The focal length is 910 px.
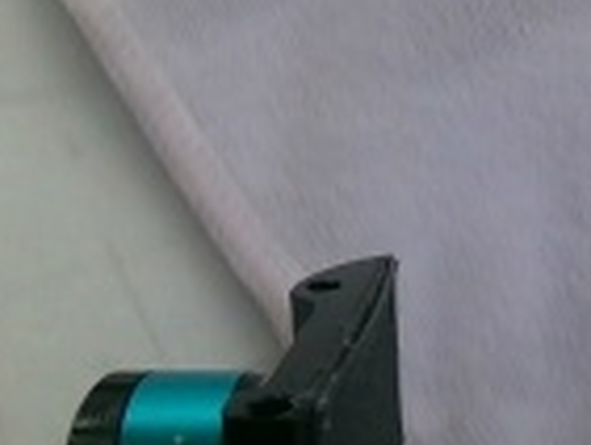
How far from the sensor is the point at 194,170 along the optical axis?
136 millimetres

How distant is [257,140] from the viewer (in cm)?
13.4

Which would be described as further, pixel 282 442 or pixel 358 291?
pixel 358 291

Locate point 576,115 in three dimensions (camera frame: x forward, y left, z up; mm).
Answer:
(144, -45, 18)

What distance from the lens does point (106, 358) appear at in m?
0.12

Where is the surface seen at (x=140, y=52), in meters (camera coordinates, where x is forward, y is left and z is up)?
(0.152, 0.022, 0.026)

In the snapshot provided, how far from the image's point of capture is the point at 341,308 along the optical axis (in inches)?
3.40

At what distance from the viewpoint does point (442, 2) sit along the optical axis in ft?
0.53

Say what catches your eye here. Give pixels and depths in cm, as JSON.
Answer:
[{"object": "hem", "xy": [270, 249], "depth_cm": 12.0}]

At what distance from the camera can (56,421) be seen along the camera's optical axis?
4.68 inches

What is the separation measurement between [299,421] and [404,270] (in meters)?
0.05

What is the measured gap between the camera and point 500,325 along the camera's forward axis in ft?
0.37

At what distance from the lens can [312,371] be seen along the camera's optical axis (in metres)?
0.08

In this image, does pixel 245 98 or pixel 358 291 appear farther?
pixel 245 98

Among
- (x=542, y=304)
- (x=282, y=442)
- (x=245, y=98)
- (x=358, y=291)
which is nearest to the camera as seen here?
(x=282, y=442)

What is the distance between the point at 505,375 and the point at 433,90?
0.182 ft

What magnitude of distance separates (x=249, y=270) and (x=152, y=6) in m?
0.05
